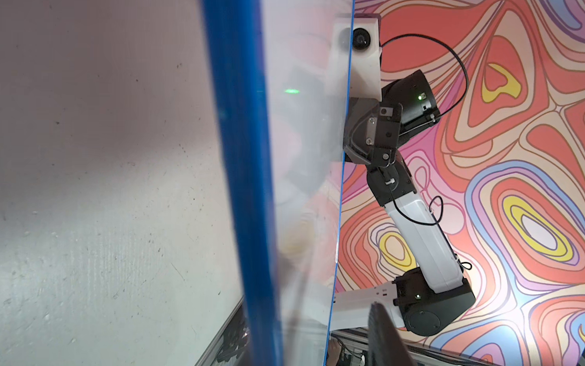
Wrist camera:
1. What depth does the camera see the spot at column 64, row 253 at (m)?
I'd say 0.21 m.
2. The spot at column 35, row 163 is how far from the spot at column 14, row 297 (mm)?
The distance is about 80 mm.
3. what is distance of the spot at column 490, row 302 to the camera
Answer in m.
About 0.75 m from the camera.
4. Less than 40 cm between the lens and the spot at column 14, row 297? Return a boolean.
true
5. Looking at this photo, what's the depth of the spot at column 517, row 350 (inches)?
About 30 in from the camera.
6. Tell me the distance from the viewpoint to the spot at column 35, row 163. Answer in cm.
Approximately 18 cm.
